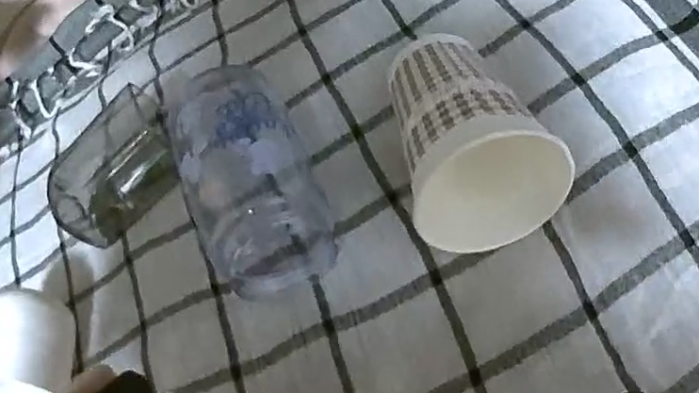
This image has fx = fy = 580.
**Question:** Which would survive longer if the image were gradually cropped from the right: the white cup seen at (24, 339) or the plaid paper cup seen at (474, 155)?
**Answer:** the white cup

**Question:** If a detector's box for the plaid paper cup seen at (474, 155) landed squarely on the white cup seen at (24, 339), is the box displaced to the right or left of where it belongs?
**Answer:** left

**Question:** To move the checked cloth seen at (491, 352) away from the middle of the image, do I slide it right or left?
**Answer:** right

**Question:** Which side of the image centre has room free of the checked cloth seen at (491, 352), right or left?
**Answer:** left

